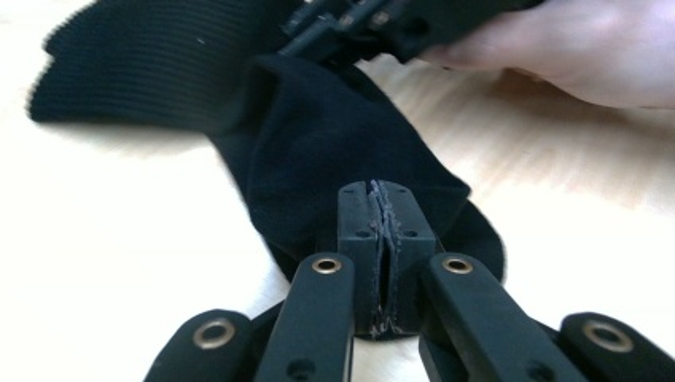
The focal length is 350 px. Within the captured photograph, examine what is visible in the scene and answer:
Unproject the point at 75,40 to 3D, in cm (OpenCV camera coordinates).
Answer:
(-12.9, -7.4, 16.9)

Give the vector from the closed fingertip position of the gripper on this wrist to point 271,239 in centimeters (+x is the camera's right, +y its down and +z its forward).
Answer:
(-3.4, 1.0, 1.2)

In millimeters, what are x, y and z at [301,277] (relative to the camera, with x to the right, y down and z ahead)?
(-7, 17, 69)

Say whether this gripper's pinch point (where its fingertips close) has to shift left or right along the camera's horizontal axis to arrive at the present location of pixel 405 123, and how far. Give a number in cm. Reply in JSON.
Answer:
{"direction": "right", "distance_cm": 1.9}

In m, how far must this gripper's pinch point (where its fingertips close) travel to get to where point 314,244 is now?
0.02

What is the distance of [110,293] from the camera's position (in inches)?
5.07

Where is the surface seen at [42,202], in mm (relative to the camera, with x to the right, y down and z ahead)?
(-126, 5, 146)

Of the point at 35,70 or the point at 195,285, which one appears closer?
the point at 195,285

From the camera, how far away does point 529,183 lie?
162mm

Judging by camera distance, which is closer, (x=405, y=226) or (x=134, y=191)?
(x=405, y=226)

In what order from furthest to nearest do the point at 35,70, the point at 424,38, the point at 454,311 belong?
the point at 35,70 → the point at 424,38 → the point at 454,311

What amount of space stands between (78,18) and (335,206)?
0.17 m

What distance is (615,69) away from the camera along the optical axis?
13.5 cm

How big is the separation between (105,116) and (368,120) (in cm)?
12.2

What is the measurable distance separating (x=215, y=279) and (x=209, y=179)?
47 millimetres

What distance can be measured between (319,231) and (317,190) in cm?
1.7

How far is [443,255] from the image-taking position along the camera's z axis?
7.7cm

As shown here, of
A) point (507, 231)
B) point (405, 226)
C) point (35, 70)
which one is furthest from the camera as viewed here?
point (35, 70)

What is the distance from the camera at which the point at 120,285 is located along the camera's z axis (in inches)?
5.13

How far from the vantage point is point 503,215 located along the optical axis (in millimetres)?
153

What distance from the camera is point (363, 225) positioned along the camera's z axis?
0.09 meters

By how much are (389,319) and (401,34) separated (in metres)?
0.10

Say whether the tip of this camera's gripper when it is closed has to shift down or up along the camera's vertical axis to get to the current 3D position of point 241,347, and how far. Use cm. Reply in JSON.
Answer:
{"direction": "down", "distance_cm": 1.8}

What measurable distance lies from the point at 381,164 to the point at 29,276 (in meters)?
0.14

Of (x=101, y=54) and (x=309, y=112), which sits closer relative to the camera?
(x=309, y=112)

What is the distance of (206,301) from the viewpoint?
5.07 inches

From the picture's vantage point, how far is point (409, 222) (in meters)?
0.09
